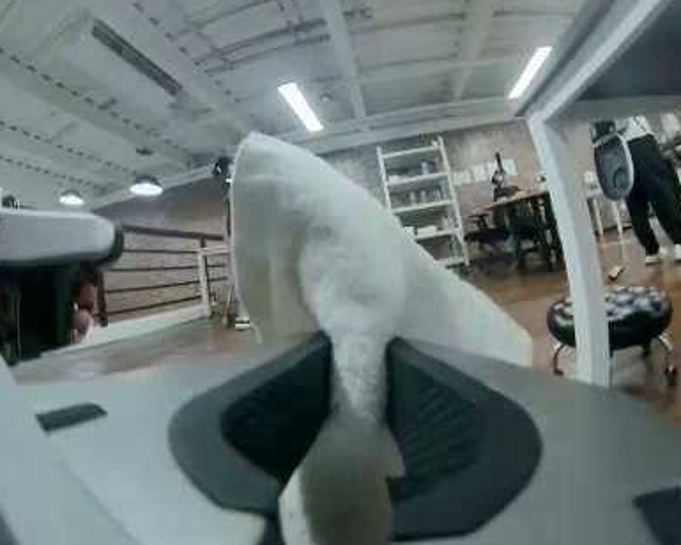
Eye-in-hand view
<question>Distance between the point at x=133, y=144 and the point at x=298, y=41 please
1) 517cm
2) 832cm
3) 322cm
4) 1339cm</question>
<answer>3)</answer>
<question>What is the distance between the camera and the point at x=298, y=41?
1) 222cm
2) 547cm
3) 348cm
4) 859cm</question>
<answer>1)</answer>
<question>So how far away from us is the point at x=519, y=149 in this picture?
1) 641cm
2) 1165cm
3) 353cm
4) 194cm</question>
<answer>3)</answer>
